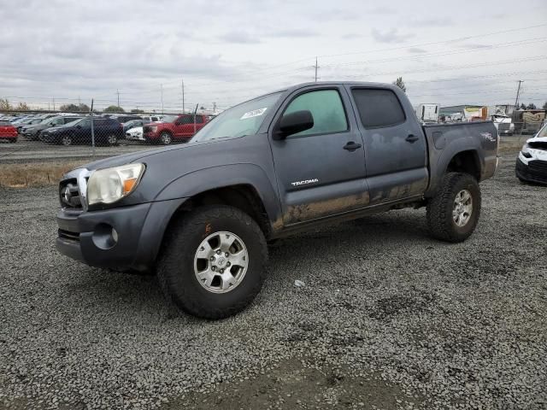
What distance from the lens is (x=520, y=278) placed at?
3820 mm

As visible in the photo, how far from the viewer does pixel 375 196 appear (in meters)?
4.09

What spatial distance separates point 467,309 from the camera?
10.5 feet

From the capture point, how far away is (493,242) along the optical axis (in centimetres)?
497

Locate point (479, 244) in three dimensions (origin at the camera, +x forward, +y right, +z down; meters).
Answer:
(4.88, 2.39, 0.46)

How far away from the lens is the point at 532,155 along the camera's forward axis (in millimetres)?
9203

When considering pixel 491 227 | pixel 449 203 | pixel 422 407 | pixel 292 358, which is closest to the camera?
pixel 422 407

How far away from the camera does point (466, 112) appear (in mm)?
42000

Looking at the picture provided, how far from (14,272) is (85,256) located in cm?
185

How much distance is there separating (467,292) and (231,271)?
1.99 meters

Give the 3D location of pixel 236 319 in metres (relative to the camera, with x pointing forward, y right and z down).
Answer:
(3.16, -0.28, 0.86)

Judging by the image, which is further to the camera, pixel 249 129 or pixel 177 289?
pixel 249 129

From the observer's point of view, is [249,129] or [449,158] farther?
[449,158]

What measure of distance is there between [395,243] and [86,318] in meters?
3.42

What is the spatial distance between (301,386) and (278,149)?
1.85 metres

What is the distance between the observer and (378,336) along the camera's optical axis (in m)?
2.84

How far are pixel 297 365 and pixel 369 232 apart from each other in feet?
10.5

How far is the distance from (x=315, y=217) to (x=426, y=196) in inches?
66.0

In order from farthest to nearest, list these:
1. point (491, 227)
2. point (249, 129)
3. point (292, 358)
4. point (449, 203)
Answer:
point (491, 227)
point (449, 203)
point (249, 129)
point (292, 358)

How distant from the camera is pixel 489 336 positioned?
282 centimetres

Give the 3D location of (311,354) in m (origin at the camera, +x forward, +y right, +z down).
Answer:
(2.65, 0.24, 0.94)

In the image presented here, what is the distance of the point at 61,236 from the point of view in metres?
3.36

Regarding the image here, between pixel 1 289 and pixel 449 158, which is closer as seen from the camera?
pixel 1 289
